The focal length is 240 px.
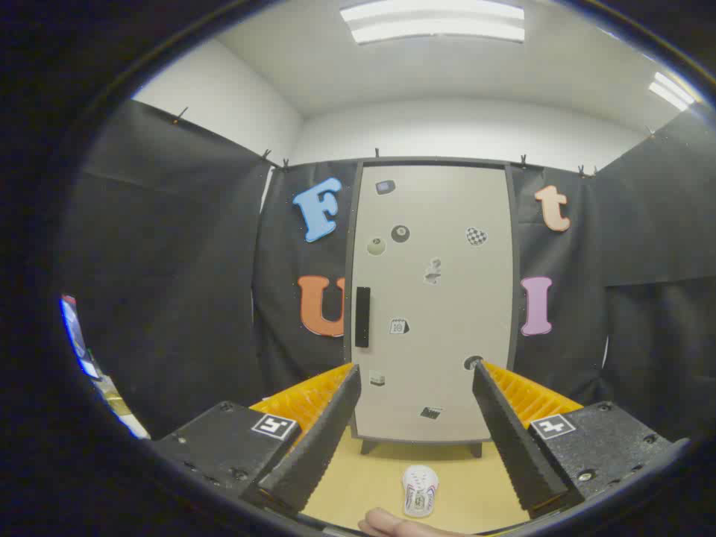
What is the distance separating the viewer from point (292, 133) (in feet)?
6.676

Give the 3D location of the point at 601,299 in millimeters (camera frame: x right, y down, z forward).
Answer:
(1156, 175, 696)

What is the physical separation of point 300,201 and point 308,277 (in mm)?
515

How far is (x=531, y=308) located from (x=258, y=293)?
141.1cm

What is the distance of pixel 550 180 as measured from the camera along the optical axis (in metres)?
0.924

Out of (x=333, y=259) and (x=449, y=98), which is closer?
(x=333, y=259)

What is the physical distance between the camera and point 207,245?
1004mm

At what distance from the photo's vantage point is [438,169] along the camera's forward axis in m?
0.590

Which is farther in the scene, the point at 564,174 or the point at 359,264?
the point at 564,174

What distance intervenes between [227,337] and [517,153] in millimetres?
2395

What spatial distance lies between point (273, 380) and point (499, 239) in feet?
4.414

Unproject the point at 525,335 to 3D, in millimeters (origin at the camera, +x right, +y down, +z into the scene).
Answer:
(791, 380, 912)

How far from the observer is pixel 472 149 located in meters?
1.491

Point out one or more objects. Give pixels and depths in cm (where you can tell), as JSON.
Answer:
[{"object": "small white patterned shoe", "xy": [420, 490]}, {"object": "tan floor", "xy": [368, 478]}, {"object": "tall pale-grey shoe cabinet", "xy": [435, 298], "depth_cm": 55.1}]

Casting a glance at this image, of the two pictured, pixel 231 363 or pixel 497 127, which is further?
pixel 497 127

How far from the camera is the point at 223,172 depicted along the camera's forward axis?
3.382 feet

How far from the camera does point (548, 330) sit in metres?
0.862

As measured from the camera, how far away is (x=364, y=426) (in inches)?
21.90
